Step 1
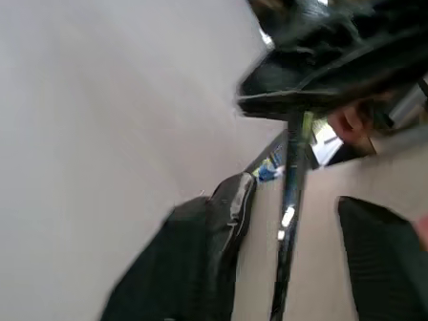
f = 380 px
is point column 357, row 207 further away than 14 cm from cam No.
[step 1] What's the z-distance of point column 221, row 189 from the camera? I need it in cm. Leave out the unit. 77.7
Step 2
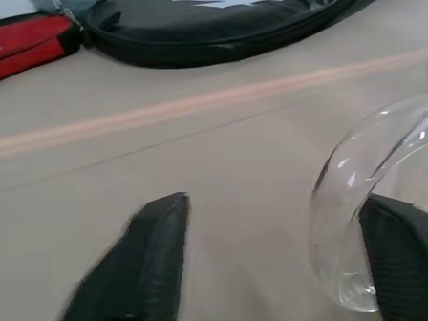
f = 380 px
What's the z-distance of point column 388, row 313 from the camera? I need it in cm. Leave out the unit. 7.8
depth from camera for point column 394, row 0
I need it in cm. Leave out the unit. 44.7
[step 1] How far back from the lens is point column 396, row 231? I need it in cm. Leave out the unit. 7.4
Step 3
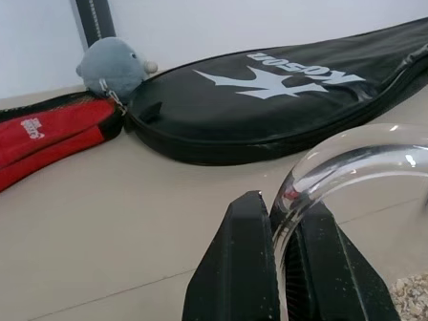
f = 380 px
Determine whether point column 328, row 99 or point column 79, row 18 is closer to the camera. point column 328, row 99
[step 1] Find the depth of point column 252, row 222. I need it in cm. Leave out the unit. 67.3
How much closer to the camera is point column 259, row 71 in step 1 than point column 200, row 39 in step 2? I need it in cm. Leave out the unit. 20.2
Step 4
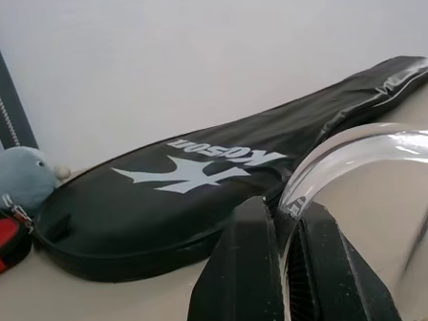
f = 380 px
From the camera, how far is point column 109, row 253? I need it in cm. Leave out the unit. 26.8
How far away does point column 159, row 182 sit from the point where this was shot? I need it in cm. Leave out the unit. 35.4
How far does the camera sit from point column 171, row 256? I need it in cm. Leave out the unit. 26.7
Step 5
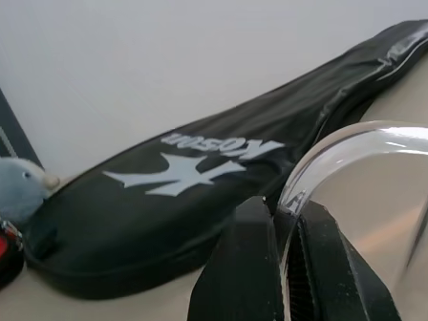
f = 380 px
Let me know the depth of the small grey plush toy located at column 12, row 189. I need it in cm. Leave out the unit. 35.3
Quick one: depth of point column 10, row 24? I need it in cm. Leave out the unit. 59.5
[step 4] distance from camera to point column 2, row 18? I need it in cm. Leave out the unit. 60.2
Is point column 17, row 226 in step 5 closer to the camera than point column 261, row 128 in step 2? No.
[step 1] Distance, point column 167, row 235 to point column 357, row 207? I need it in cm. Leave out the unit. 4.8
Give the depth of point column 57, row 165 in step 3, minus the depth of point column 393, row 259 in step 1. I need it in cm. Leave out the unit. 26.8
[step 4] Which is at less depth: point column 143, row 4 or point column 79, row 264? point column 79, row 264
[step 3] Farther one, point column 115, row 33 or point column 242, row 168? point column 115, row 33
